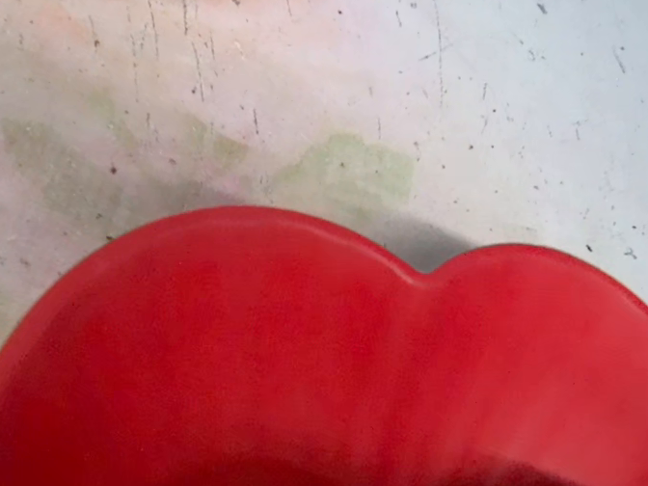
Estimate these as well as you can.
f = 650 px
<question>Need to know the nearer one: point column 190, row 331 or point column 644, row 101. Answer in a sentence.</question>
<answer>I'd say point column 190, row 331.</answer>
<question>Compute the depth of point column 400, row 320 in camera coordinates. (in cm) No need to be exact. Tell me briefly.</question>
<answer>Roughly 13 centimeters.</answer>
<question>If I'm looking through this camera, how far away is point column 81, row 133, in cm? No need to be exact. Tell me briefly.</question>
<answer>17 centimeters, roughly.</answer>
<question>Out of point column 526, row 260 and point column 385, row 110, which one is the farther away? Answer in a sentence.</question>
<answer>My answer is point column 385, row 110.</answer>
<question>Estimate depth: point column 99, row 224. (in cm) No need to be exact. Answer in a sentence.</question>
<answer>Point column 99, row 224 sits about 16 centimeters away.</answer>
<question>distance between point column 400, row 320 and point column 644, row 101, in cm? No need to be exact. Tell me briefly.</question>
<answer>Close to 21 centimeters.</answer>
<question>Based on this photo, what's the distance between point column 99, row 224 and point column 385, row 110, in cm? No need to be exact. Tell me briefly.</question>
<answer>About 10 centimeters.</answer>
